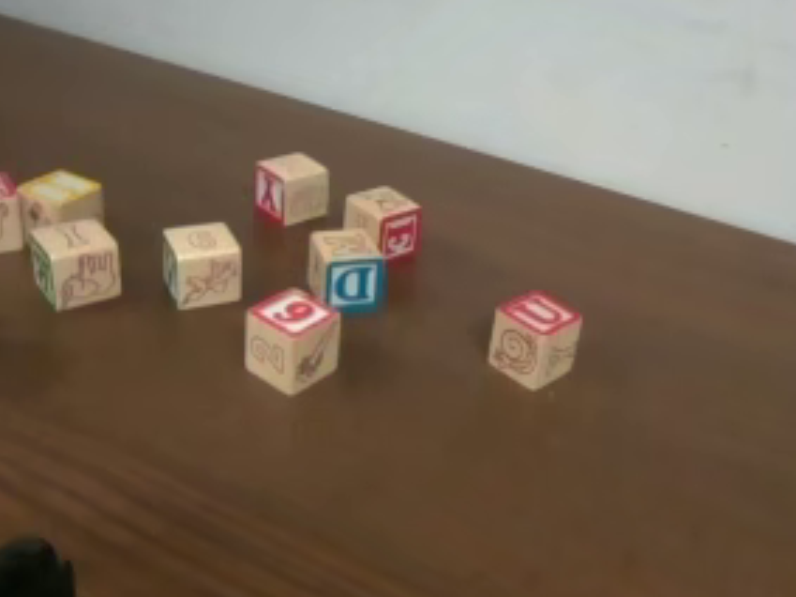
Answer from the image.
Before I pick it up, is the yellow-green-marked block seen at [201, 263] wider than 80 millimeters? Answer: no
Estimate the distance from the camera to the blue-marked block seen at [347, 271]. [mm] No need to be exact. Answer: 449 millimeters
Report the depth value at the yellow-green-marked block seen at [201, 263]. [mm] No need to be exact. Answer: 432 millimeters
